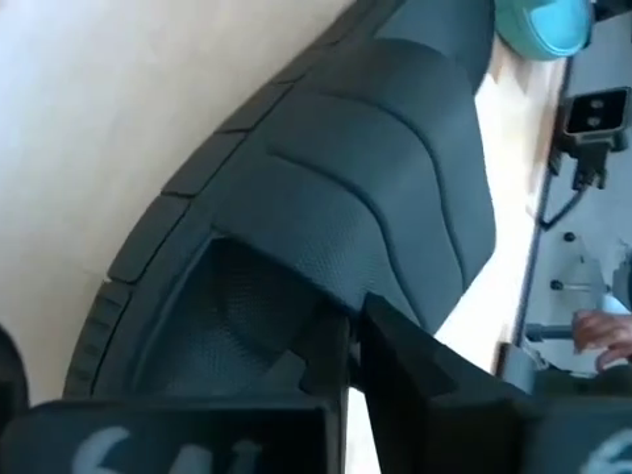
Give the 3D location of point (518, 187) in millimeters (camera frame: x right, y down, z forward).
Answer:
(152, -37, 319)

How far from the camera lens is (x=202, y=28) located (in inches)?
5.77

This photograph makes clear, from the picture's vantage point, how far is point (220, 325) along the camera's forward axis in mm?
117

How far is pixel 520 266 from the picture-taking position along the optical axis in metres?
0.320

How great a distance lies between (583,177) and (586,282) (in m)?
3.398

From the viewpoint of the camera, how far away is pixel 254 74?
0.527 ft

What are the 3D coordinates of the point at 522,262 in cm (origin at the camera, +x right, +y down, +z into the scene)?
(15.7, 2.0, 32.2)

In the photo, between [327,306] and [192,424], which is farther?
[327,306]

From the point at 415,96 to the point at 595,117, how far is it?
0.974 feet

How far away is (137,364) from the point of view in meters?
0.096

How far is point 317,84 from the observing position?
0.139 m

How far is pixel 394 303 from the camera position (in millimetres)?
123

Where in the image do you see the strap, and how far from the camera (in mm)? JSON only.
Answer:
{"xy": [341, 173], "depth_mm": 113}

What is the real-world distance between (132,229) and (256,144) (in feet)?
0.151

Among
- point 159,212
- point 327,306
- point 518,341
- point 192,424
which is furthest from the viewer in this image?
point 518,341

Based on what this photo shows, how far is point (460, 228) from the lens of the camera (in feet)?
0.500

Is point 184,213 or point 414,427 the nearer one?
point 414,427

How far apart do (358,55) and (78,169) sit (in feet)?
0.323
